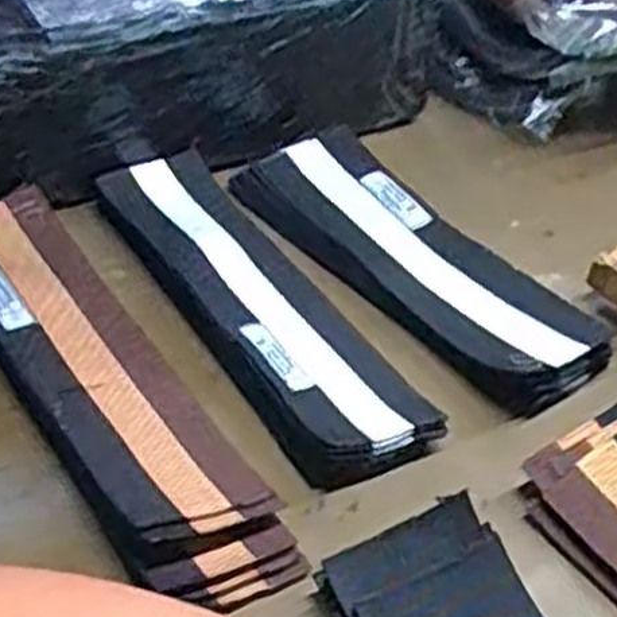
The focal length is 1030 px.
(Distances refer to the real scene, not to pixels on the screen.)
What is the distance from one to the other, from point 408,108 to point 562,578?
1.440 feet

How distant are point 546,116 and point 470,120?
0.06 meters

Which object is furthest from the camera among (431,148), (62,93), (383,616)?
(431,148)

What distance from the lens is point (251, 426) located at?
60.4 centimetres

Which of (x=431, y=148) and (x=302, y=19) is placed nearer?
(x=302, y=19)

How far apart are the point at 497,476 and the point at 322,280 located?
21.0 centimetres

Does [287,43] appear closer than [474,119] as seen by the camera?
Yes

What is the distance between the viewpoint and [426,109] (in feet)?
2.77

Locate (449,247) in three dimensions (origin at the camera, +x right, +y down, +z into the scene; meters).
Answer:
(0.095, -0.042, 0.704)

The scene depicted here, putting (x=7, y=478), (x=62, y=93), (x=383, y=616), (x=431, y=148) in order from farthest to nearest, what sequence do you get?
(x=431, y=148), (x=62, y=93), (x=7, y=478), (x=383, y=616)

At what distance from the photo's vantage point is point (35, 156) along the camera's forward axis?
69.9 centimetres

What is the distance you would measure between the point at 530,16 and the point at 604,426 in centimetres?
36.0

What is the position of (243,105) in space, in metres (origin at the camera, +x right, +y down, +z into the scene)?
(-0.048, -0.147, 0.746)

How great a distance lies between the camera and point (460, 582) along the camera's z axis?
1.571ft

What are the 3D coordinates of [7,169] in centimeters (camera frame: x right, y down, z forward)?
(-20.5, -9.5, 69.3)

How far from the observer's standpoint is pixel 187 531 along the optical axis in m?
0.49

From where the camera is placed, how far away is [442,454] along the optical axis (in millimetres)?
576

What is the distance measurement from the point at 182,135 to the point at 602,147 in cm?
34.0

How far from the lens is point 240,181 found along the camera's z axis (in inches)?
29.49

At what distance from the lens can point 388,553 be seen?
47.6 centimetres

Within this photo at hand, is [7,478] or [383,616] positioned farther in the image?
[7,478]

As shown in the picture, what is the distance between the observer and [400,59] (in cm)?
79.7

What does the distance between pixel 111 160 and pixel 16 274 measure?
121 mm
